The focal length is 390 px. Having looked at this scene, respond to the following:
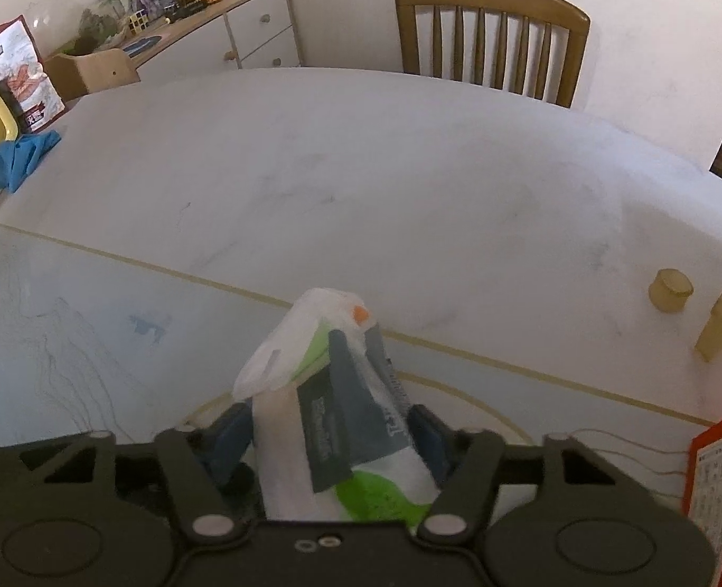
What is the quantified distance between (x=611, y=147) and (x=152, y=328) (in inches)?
15.94

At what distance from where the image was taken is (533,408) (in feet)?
0.582

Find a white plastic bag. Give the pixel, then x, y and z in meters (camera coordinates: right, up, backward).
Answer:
(329,399), at (-0.010, -0.033, -0.121)

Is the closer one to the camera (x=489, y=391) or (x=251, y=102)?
(x=489, y=391)

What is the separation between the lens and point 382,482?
0.100 metres

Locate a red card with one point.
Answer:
(720, 478)

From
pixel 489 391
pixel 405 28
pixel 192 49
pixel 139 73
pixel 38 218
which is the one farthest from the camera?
pixel 405 28

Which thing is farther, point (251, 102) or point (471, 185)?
point (251, 102)

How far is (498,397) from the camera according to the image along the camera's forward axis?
0.599 feet

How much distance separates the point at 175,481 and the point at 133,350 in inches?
7.24

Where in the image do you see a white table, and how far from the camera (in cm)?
(339, 171), 28.9 cm

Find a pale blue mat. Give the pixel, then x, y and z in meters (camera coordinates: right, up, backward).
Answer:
(75, 330), at (-0.203, -0.023, -0.228)

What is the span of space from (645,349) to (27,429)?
0.401m

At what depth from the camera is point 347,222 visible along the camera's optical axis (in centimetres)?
25.7

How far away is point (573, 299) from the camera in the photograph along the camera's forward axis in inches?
8.29

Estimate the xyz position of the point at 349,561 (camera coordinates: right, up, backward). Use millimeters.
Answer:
(-1, -39, -48)

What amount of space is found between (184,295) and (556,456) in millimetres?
227

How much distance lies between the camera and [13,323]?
240 millimetres

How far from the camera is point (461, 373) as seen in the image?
0.629ft

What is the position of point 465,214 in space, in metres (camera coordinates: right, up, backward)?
(0.070, 0.053, -0.254)

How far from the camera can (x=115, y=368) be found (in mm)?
208
